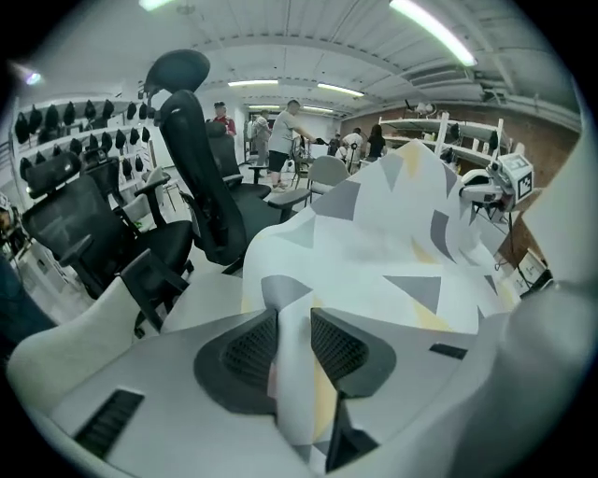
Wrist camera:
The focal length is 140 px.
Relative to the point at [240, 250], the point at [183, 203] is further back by 149 cm.
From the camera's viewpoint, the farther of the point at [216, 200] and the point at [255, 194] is the point at [255, 194].
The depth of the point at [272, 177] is 255 cm.
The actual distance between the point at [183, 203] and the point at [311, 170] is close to 227 cm.
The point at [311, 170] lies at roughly 129 cm from the camera.
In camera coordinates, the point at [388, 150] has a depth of 281 cm.
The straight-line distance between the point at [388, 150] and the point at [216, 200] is 404 cm.
